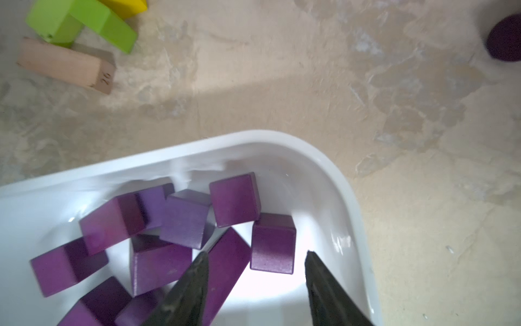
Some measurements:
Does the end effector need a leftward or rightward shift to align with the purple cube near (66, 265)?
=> Left.
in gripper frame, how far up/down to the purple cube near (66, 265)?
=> Down by 3.7 cm.
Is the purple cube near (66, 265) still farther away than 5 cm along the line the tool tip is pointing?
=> No.
